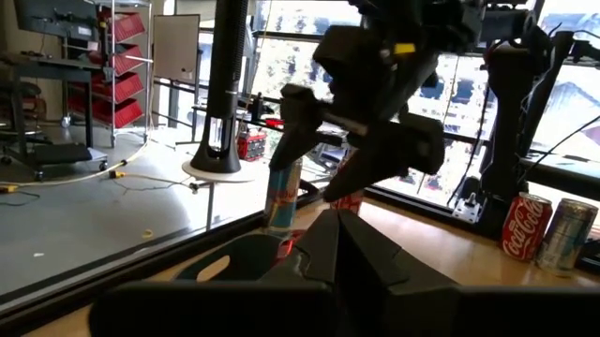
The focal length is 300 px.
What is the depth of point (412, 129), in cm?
23.7
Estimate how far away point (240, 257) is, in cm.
33.1
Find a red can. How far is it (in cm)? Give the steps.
Position in the image: (530, 213)
Opposite edges: (513, 256), (536, 197)
Apparent size = sqrt((536 - 513)**2 + (256 - 197)**2) = 63 px
Actual size ~ 12.1 cm
Depth = focal length * actual size / apparent size = 300 * 12.1 / 63 = 57.6 cm
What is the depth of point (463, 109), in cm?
293.5
